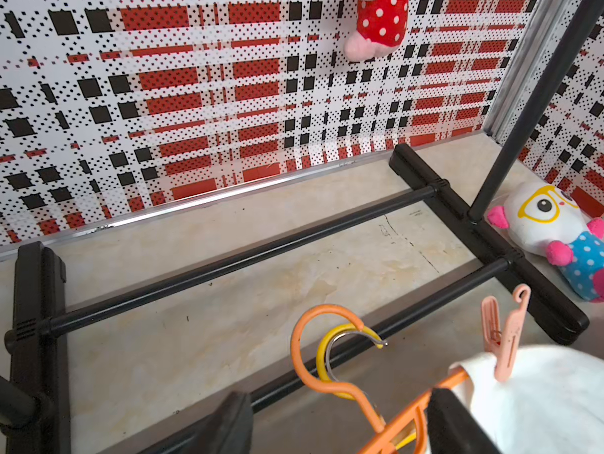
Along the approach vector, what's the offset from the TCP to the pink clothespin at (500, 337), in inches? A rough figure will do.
5in
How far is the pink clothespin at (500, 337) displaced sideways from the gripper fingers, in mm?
right by 128mm
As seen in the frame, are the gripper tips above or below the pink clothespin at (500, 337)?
below
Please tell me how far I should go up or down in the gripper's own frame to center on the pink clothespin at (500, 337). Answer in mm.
down by 110mm
